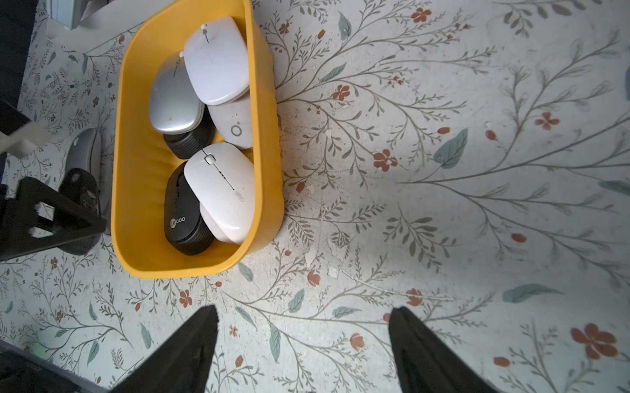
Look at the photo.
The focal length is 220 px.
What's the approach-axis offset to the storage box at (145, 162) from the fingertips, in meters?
0.161
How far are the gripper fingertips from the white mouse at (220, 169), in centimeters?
14.5
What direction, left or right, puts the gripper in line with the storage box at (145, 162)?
left
